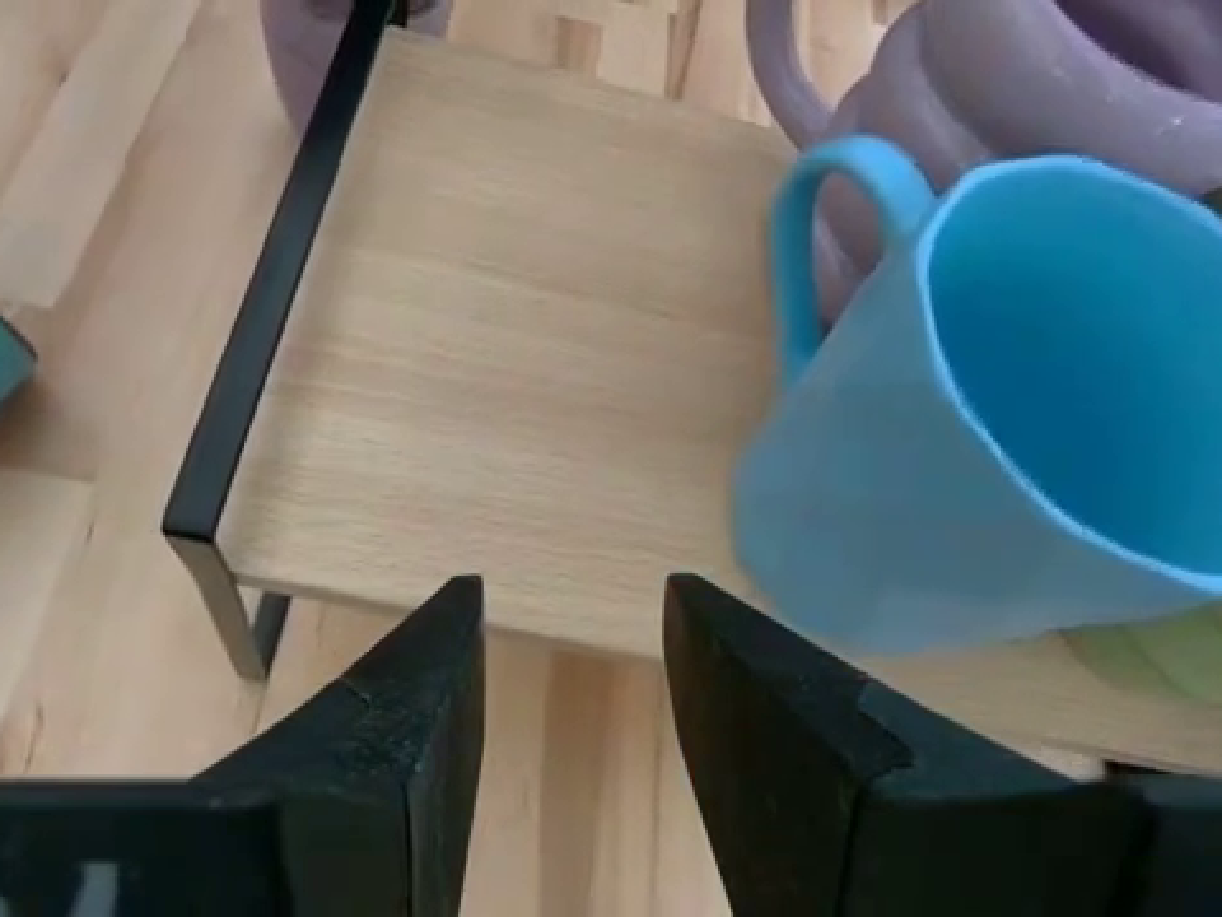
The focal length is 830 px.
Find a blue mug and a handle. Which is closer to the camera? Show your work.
Blue mug: at (1052, 518), depth ≈ 13.0 cm
Handle: at (871, 161), depth ≈ 17.6 cm
Comparison: 13.0 < 17.6
Closer: blue mug
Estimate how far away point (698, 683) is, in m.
0.091
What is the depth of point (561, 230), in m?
0.260
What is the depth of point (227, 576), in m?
0.194
